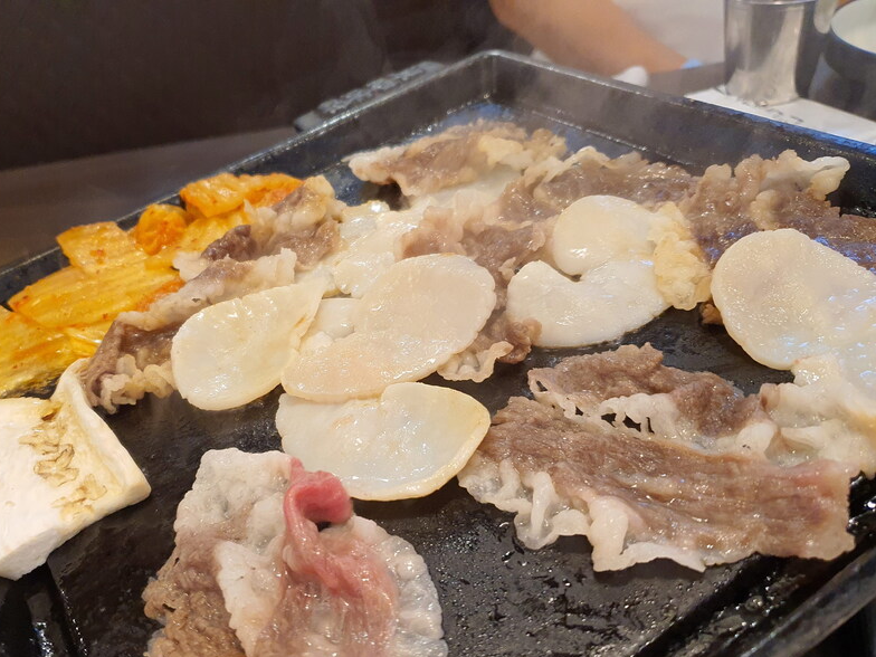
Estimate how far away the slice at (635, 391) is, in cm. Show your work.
Endpoints: (531, 370), (775, 433)
Actual span ≈ 8.3 cm
Span in pixels = sqrt((775 - 531)^2 + (433 - 370)^2) = 252 px
Focal length ≈ 760 px
Depth = focal length * actual span / span in pixels = 760 * 8.3 / 252 = 25.0 cm
